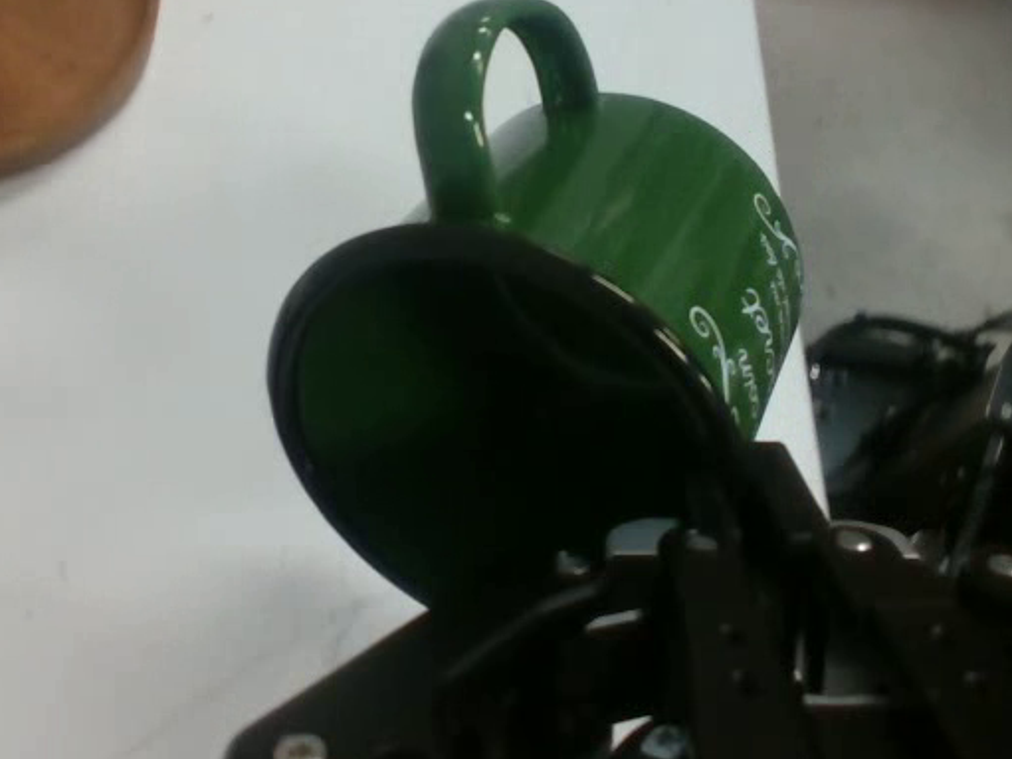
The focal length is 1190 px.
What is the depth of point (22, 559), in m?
0.333
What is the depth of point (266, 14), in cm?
43.6
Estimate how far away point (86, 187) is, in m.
0.391
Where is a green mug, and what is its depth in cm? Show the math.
Location: (507, 371)
Edge pixels: (355, 547), (685, 113)
Apparent span = √((685 − 355)² + (547 − 113)²) = 545 px
True span ≈ 9.7 cm
Depth = focal length × true span ÷ apparent span = 1190 × 9.7 ÷ 545 = 21.2 cm
